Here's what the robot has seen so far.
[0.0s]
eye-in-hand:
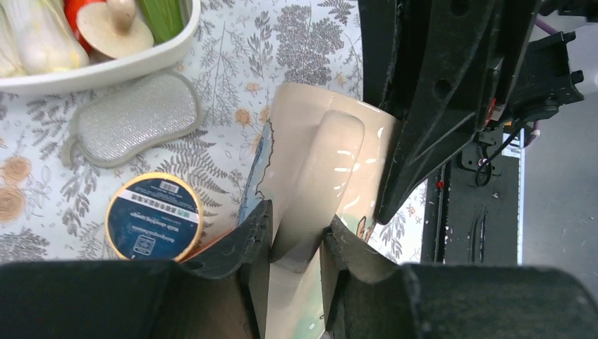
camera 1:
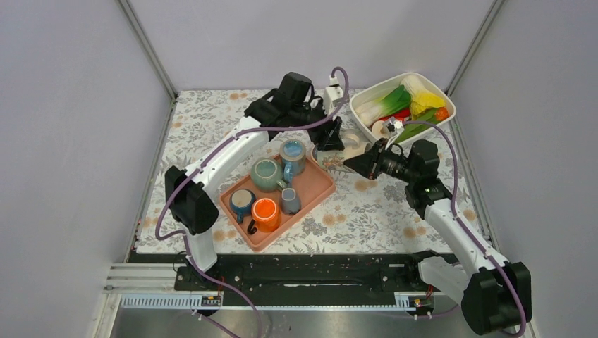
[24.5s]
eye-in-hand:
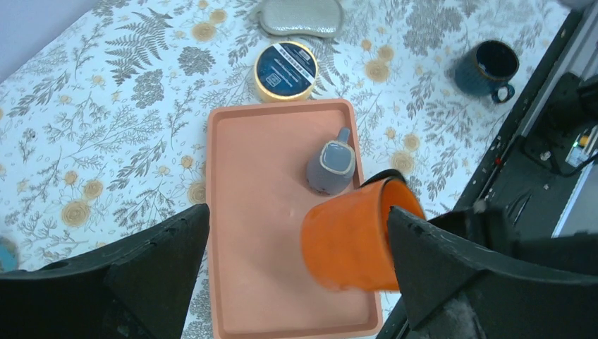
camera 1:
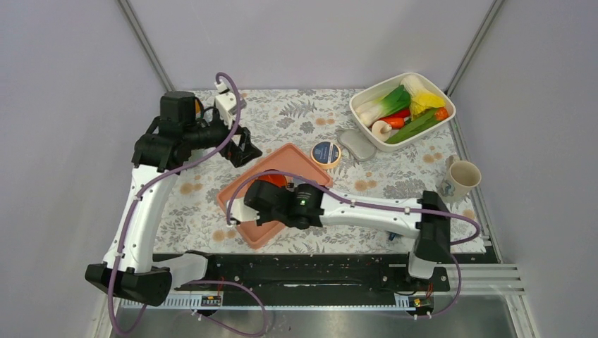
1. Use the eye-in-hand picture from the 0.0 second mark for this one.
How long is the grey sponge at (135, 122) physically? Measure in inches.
The true length of the grey sponge at (135, 122), not its pixel size, is 6.5 in.
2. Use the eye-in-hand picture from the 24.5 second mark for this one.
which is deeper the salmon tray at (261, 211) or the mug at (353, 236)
Depth comparison of the salmon tray at (261, 211) and the mug at (353, 236): the farther is the salmon tray.
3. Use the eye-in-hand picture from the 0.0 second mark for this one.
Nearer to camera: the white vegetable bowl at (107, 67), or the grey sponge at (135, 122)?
Of the white vegetable bowl at (107, 67) and the grey sponge at (135, 122), the shallower in depth is the white vegetable bowl.
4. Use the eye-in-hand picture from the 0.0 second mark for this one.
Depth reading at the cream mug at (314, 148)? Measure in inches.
The depth of the cream mug at (314, 148) is 5.0 in.
